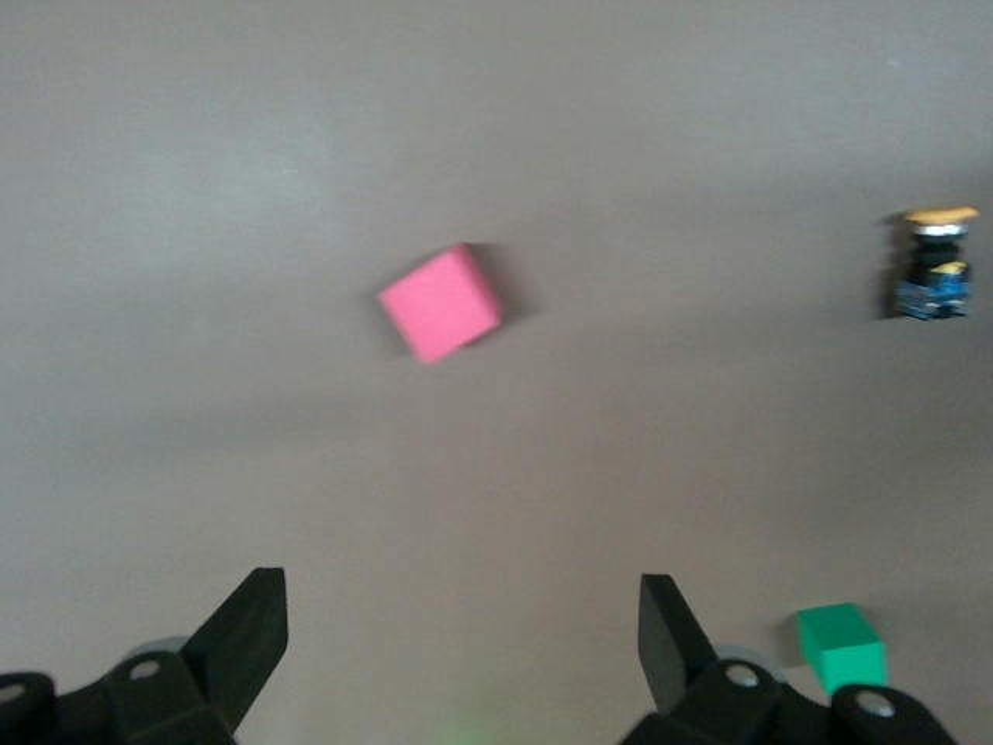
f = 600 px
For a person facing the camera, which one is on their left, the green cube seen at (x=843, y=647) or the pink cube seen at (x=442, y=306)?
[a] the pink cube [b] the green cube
b
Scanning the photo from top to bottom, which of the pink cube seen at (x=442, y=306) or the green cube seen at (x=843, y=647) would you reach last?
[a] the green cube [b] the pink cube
a
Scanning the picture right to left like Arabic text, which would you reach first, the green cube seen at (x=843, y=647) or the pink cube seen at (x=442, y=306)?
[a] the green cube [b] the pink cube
a
